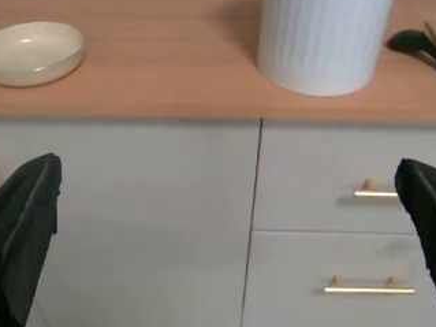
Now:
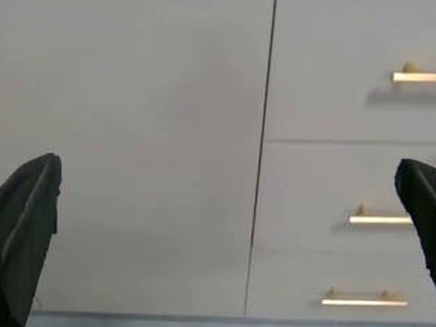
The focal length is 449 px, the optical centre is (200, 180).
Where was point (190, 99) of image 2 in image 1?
[191, 202]
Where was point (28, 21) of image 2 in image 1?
[61, 148]
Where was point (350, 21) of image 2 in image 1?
[319, 153]
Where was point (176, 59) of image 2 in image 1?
[180, 175]
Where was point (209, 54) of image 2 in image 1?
[207, 173]
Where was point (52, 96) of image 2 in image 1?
[78, 198]
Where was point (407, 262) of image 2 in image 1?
[377, 316]
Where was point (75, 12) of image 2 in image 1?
[99, 144]
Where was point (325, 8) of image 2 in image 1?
[299, 145]
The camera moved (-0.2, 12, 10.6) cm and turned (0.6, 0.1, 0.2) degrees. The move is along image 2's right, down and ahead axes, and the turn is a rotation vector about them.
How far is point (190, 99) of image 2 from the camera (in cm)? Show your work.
Match in image 1: (191, 202)
Lens distortion: small
Without the rotation = (191, 202) rotated by (-0.6, -0.1, -0.2) degrees = (190, 207)
Disparity in y = 207 − 99 = 108 px
Pixels from centre = 207 − 180 = 27 px
Depth = (focal length × move down − pixels from centre × move ahead) ÷ disparity = (449 × 12 − 27 × 10.6) ÷ 108 = (5388 − 286.2) ÷ 108 = 5101.8 ÷ 108 = 47.2 cm
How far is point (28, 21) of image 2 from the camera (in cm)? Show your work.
Match in image 1: (61, 148)
Lens distortion: small
Without the rotation = (61, 148) rotated by (-0.6, -0.1, -0.2) degrees = (60, 153)
Disparity in y = 153 − 21 = 132 px
Pixels from centre = 153 − 180 = -27 px
Depth = (focal length × move down − pixels from centre × move ahead) ÷ disparity = (449 × 12 − (-27) × 10.6) ÷ 132 = (5388 − (-286.2)) ÷ 132 = 5674.2 ÷ 132 = 43.0 cm
